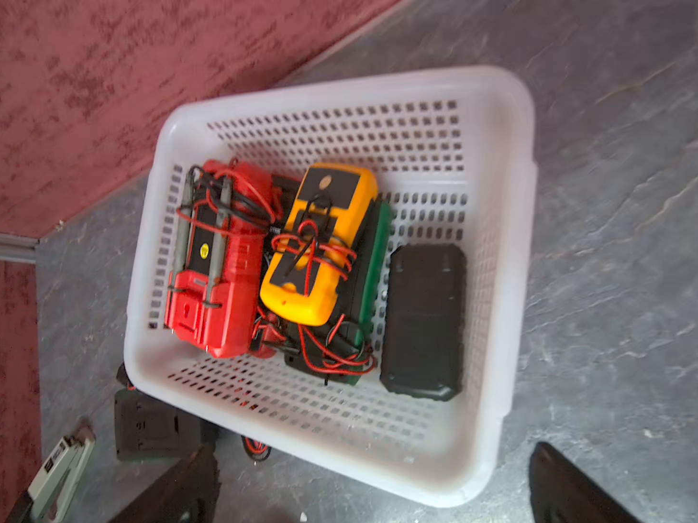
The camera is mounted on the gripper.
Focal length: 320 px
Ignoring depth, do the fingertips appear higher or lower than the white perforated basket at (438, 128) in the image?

Lower

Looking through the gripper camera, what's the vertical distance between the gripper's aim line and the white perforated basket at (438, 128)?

7.5 centimetres up

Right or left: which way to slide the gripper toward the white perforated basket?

Right

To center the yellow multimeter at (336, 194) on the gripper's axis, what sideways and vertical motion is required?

3.0 centimetres to the left, then 2.5 centimetres up

